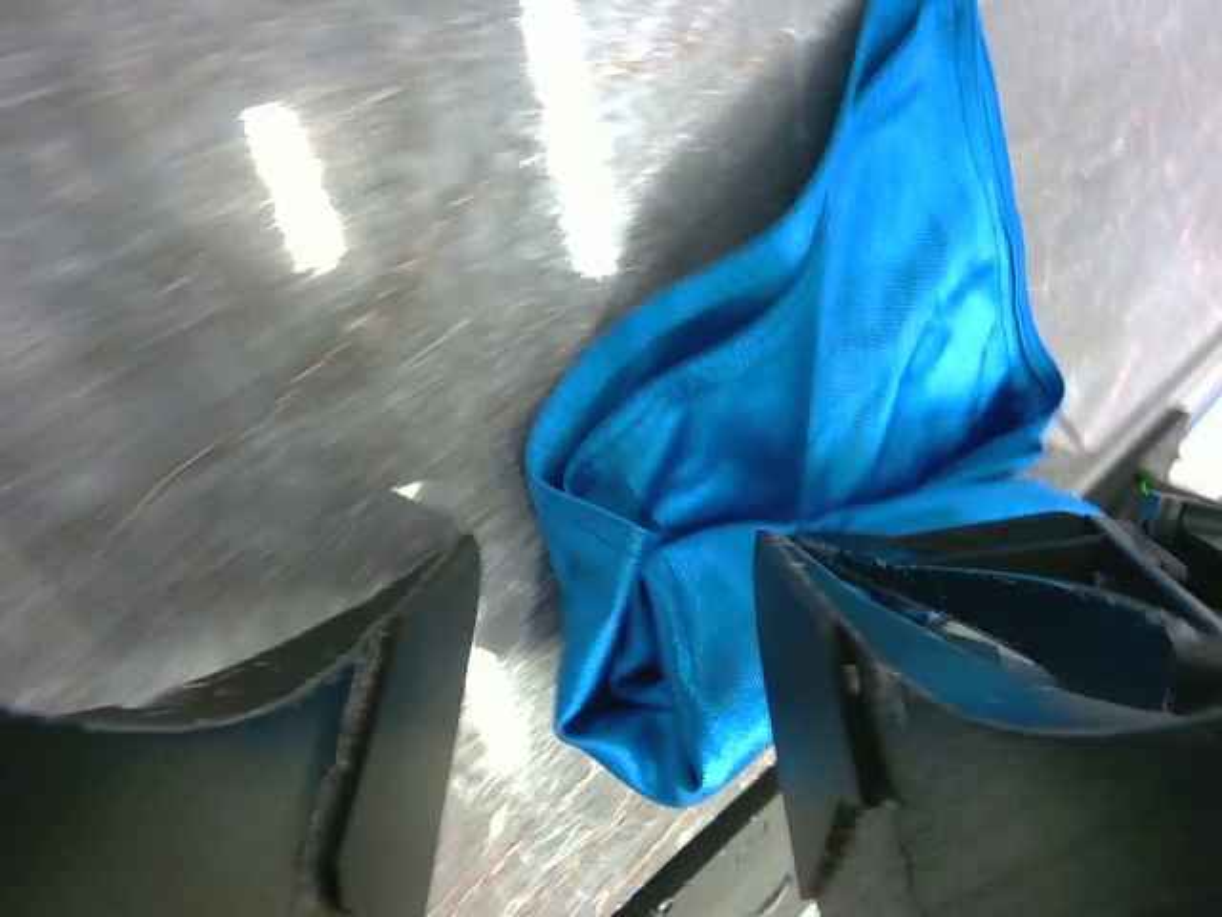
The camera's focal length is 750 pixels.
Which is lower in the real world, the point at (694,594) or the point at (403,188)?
The point at (403,188).
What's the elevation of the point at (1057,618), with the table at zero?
0.085 metres.
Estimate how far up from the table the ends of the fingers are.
0.022 metres.
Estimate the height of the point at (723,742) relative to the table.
0.045 metres.
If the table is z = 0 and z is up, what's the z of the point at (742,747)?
0.047 metres.
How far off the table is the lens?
0.118 metres.
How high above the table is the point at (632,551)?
0.017 metres.
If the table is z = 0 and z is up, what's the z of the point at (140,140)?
0.000 metres.
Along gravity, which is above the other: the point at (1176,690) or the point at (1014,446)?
The point at (1176,690).
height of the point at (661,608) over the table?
0.023 metres.
